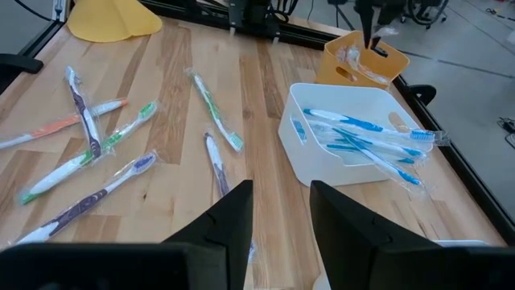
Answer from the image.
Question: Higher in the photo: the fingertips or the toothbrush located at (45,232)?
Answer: In the photo, the fingertips appear higher than the toothbrush located at (45,232).

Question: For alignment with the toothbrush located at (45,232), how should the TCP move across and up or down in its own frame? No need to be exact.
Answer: It's 8in left and 4in down in the gripper's frame.

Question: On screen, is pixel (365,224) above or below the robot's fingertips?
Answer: In the image, pixel (365,224) is below the robot's fingertips.

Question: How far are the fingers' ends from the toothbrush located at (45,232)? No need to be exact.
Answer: It measures 10in.

